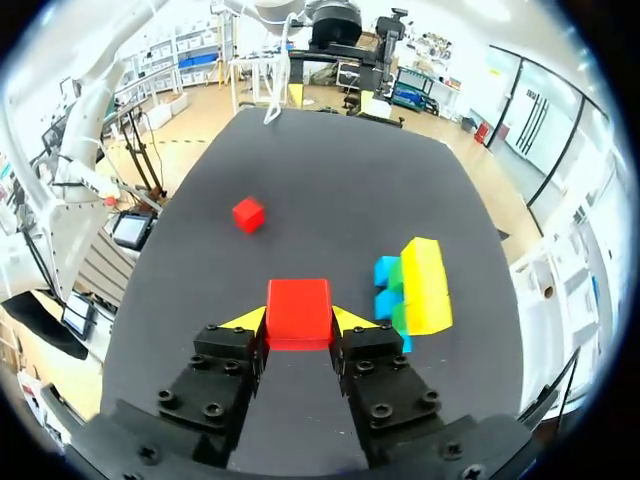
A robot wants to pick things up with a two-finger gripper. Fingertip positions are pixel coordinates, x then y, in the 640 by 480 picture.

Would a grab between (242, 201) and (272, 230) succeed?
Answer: Yes

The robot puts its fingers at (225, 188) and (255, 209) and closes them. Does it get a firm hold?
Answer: No

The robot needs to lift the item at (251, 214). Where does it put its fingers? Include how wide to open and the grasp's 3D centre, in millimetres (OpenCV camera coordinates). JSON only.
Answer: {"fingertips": [[240, 201], [259, 240]], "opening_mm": 79, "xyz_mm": [-81, -19, 285]}

